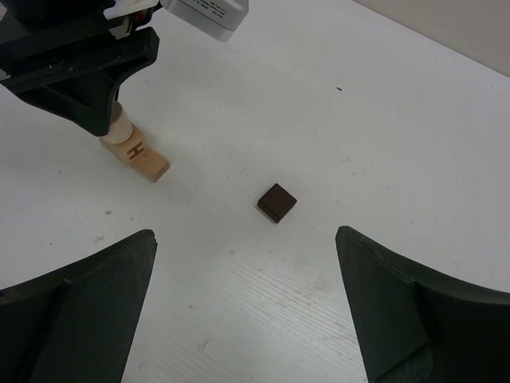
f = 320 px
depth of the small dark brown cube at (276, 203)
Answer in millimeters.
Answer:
The small dark brown cube at (276, 203) sits about 324 mm away.
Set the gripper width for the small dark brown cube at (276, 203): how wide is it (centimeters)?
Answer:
Around 3.2 cm, I'd say.
